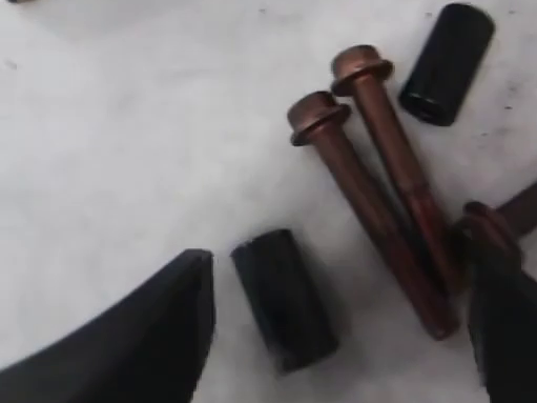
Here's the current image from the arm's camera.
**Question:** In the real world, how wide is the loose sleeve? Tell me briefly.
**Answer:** About 18 mm across.

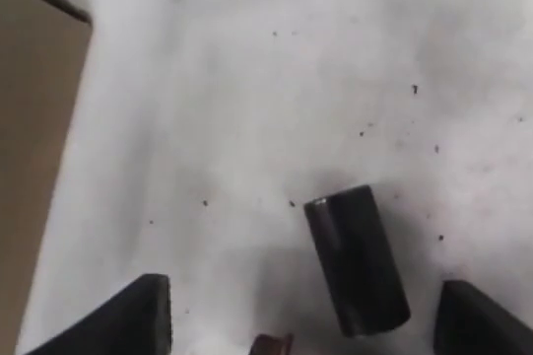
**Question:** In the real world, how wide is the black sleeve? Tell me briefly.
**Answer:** About 18 mm across.

